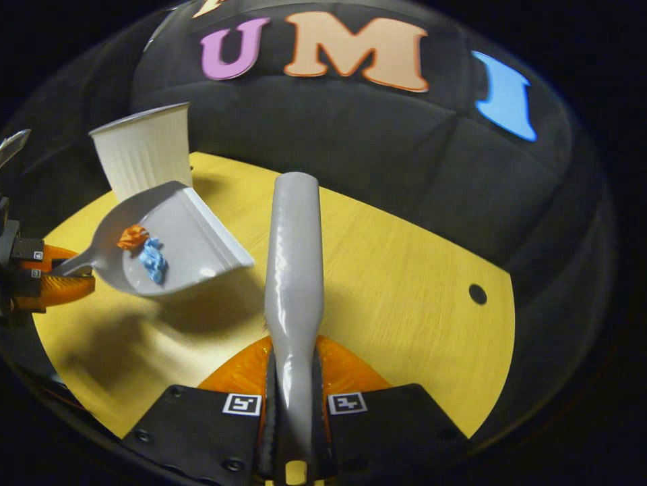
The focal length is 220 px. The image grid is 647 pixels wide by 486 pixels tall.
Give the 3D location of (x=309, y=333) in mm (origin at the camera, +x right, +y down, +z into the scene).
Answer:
(-6, 48, 96)

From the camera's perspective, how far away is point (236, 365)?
0.277 feet

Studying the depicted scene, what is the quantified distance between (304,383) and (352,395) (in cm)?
2.7

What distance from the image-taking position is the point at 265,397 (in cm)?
6.5

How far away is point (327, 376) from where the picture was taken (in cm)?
8.1

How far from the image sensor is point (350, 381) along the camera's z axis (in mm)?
78

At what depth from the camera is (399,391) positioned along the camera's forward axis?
0.06 metres

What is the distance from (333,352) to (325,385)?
29 mm

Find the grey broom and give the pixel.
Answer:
(294, 270)

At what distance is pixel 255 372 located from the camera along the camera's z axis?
8.0 cm

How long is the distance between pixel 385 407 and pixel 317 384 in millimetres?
34

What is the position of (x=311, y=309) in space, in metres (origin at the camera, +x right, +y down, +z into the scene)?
(-0.005, 0.036, 0.102)

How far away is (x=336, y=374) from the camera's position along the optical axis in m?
0.08

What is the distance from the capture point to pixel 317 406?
62mm

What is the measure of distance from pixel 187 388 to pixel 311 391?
53 mm
